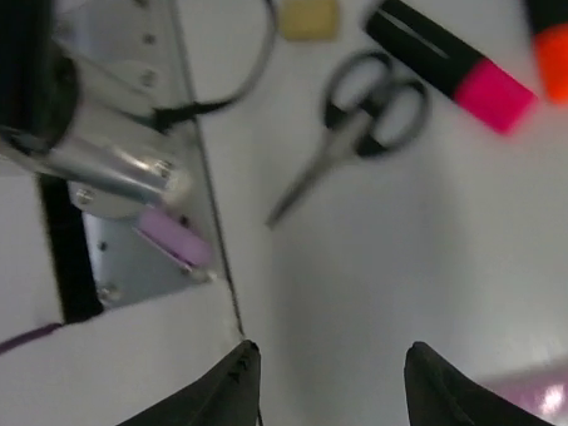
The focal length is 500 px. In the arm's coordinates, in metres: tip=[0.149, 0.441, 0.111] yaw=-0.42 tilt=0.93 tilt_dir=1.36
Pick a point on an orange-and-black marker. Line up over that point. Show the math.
Orange-and-black marker: pixel (564, 43)
Spot straight below the gripper: (395, 332)
Gap right in the picture: about 0.088 m
Gap up in the picture: about 0.142 m
Picture right, in the arm's axes = (cos(yaw), sin(yaw)) = (cos(-0.42), sin(-0.42)) = (0.913, -0.408)
Picture up, in the arm's axes = (-sin(yaw), cos(yaw)) = (0.408, 0.913)
Move = gap right * picture right + gap up * picture up = 0.088 * (0.913, -0.408) + 0.142 * (0.408, 0.913) = (0.138, 0.094) m
Goal = tip + move = (0.149, 0.441) + (0.138, 0.094) = (0.287, 0.535) m
Distance to move = sqrt(0.138^2 + 0.094^2) = 0.167 m
Lined up before the move (within 0.02 m)? 0.167 >= 0.02, so no
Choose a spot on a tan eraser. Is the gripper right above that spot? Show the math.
Tan eraser: pixel (309, 16)
Spot straight below the gripper: (395, 332)
Gap right in the picture: about -0.045 m
Gap up in the picture: about 0.179 m
Picture right, in the arm's axes = (cos(yaw), sin(yaw)) = (cos(-0.42), sin(-0.42)) = (0.913, -0.408)
Picture up, in the arm's axes = (-sin(yaw), cos(yaw)) = (0.408, 0.913)
Move = gap right * picture right + gap up * picture up = -0.045 * (0.913, -0.408) + 0.179 * (0.408, 0.913) = (0.032, 0.182) m
Goal = tip + move = (0.149, 0.441) + (0.032, 0.182) = (0.181, 0.623) m
Distance to move = sqrt(0.032^2 + 0.182^2) = 0.185 m
Lined up (within 0.02 m)? 0.185 >= 0.02, so no
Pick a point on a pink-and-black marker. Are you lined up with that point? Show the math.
Pink-and-black marker: pixel (453, 67)
Spot straight below the gripper: (395, 332)
Gap right in the picture: about 0.034 m
Gap up in the picture: about 0.137 m
Picture right, in the arm's axes = (cos(yaw), sin(yaw)) = (cos(-0.42), sin(-0.42)) = (0.913, -0.408)
Picture up, in the arm's axes = (-sin(yaw), cos(yaw)) = (0.408, 0.913)
Move = gap right * picture right + gap up * picture up = 0.034 * (0.913, -0.408) + 0.137 * (0.408, 0.913) = (0.087, 0.111) m
Goal = tip + move = (0.149, 0.441) + (0.087, 0.111) = (0.236, 0.552) m
Distance to move = sqrt(0.087^2 + 0.111^2) = 0.141 m
Lined up (within 0.02 m)? 0.141 >= 0.02, so no
